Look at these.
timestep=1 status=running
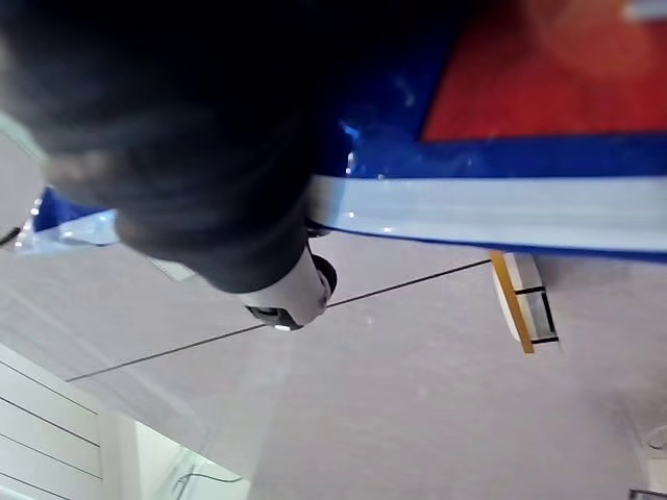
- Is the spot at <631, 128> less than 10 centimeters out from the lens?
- Yep
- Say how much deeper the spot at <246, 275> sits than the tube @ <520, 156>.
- ~3.2 centimeters
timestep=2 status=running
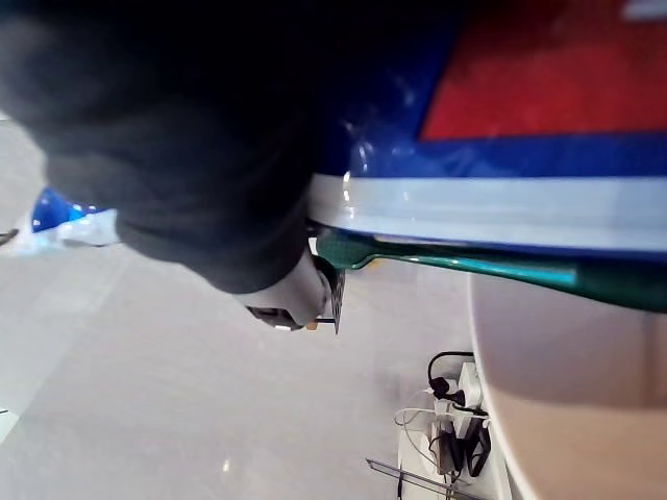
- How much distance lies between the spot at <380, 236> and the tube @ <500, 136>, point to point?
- ~2.7 centimeters
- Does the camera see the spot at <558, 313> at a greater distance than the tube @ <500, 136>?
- Yep
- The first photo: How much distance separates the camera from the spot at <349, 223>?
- ~8.1 centimeters
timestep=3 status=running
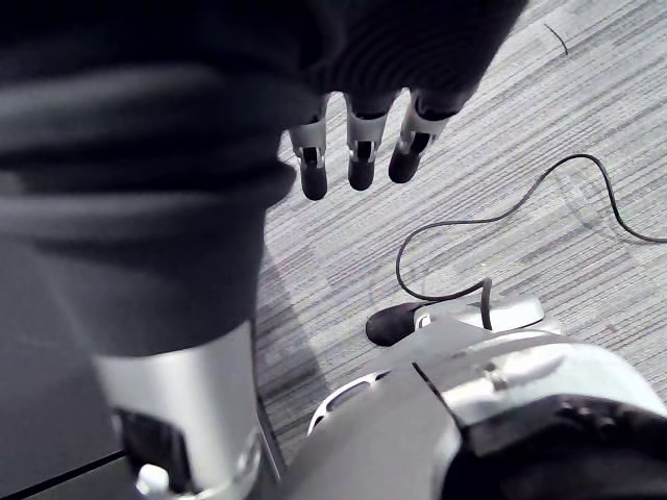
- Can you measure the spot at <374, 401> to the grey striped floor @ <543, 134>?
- ~67.9 centimeters
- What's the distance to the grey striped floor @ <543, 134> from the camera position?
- ~58.8 centimeters
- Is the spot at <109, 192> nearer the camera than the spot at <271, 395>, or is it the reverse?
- The spot at <109, 192>
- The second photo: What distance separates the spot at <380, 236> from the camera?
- ~6.7 centimeters
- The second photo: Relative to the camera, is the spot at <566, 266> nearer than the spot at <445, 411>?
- Yep
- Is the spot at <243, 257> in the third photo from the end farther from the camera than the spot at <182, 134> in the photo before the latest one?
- Yep
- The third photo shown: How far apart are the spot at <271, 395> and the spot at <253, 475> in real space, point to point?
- ~61.6 centimeters
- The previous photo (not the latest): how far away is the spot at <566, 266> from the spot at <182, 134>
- ~7.6 centimeters
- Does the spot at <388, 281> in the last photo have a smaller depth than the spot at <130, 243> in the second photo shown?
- Nope
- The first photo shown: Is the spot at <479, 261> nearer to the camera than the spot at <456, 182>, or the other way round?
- The spot at <456, 182>
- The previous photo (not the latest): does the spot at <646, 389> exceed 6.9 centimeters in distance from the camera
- Yep
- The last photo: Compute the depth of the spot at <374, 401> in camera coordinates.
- ~11.1 centimeters
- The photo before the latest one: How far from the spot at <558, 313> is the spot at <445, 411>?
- ~83.7 centimeters
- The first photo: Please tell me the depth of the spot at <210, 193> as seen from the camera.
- ~6.0 centimeters
